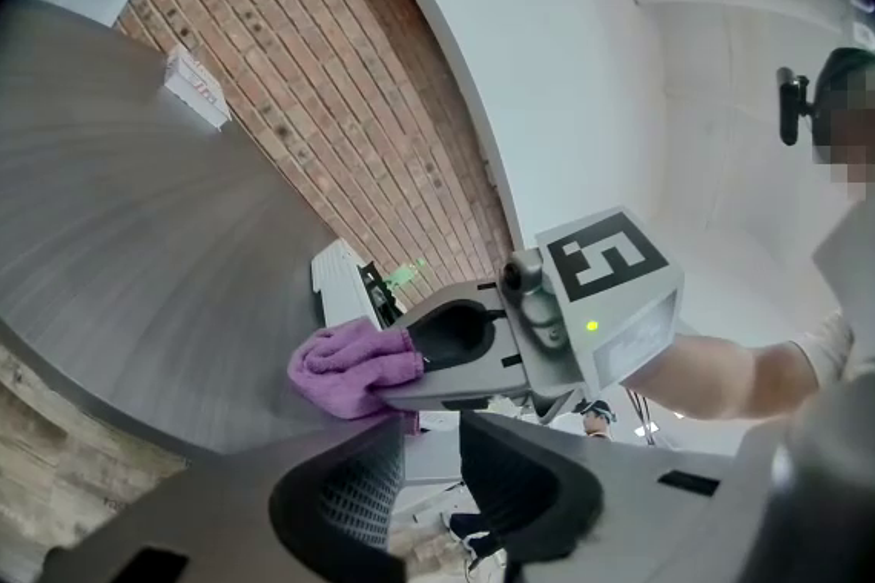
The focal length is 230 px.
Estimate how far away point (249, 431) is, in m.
0.123
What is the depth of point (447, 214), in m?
0.965
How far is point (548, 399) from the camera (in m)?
0.122
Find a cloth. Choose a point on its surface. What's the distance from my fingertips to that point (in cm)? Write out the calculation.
Where the fingertips would meet: pixel (447, 409), depth ≈ 11.0 cm
Cloth: pixel (347, 372), depth ≈ 13.1 cm
Ahead = object depth - fingertip depth = 13.1 - 11.0 = 2.1 cm
Right of the fingertips ≈ -5.8 cm
Down from the fingertips ≈ -1.2 cm
Distance = √(ahead² + right² + down²) = √(2.1² + (-5.8)² + (-1.2)²) = 6.3 cm
